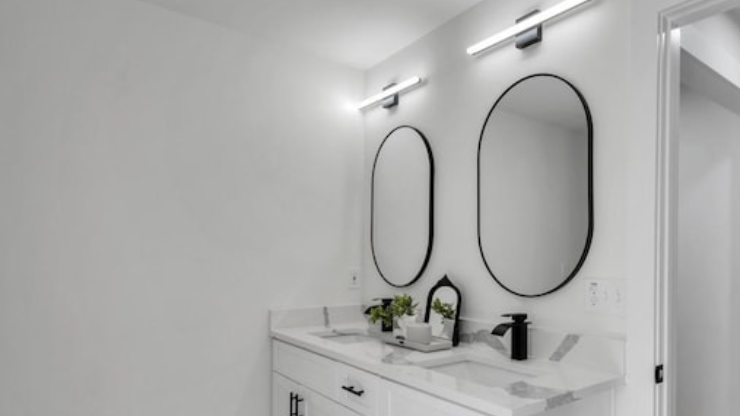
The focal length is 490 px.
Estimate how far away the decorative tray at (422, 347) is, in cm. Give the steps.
Edge pixels: (383, 342), (452, 345)
True span: about 29.1 cm
Apparent span = sqrt((452 - 383)^2 + (345 - 342)^2) = 69 px
Depth = focal length * true span / apparent span = 490 * 29.1 / 69 = 206.7 cm
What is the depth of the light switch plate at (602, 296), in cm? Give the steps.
Edge pixels: (586, 296), (624, 296)
True span: about 13.1 cm
Apparent span = 624 - 586 = 38 px
Depth = focal length * true span / apparent span = 490 * 13.1 / 38 = 168.9 cm
